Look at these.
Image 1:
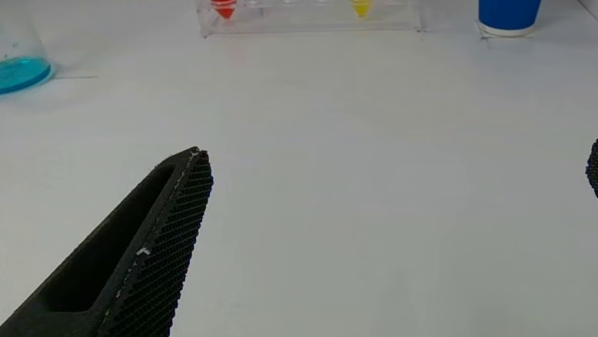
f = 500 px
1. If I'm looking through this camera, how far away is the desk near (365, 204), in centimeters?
31.3 cm.
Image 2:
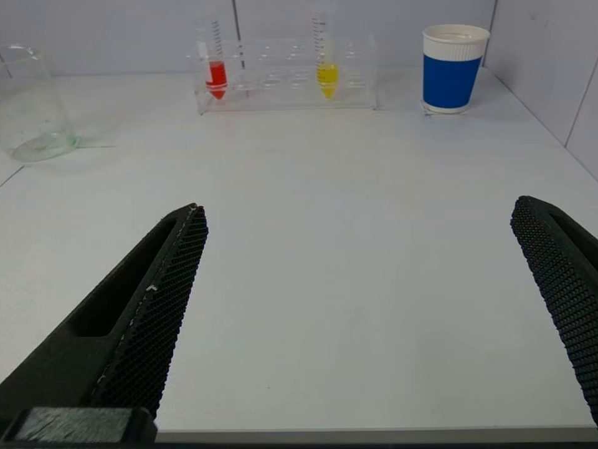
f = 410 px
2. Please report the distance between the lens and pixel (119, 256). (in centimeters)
32.4 cm.
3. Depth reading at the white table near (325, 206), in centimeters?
35.9 cm.
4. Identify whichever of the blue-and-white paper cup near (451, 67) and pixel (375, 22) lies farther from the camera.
Pixel (375, 22).
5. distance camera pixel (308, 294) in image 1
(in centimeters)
26.1 cm.
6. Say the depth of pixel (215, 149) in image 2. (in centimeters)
45.9 cm.
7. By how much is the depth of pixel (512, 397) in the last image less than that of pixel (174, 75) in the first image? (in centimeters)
27.1 cm.
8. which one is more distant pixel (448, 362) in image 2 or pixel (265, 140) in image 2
Pixel (265, 140) in image 2.
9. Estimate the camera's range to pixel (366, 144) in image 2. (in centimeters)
44.9 cm.
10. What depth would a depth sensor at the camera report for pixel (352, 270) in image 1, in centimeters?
27.1 cm.
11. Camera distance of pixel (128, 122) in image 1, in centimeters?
42.0 cm.
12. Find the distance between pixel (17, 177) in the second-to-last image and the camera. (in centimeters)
37.3 cm.
